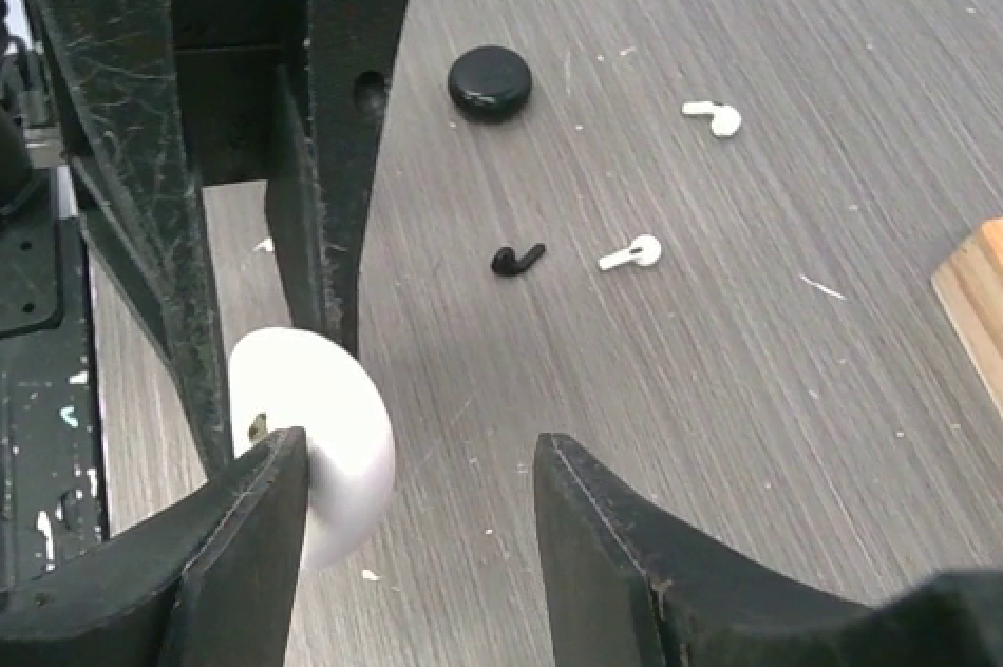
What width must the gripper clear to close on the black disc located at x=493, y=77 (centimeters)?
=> approximately 4.7 cm
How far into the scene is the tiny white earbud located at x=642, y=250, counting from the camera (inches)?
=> approximately 17.0 in
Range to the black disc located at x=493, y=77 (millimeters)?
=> approximately 472 mm
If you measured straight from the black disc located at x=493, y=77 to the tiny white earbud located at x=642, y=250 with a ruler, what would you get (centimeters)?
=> approximately 13.4 cm
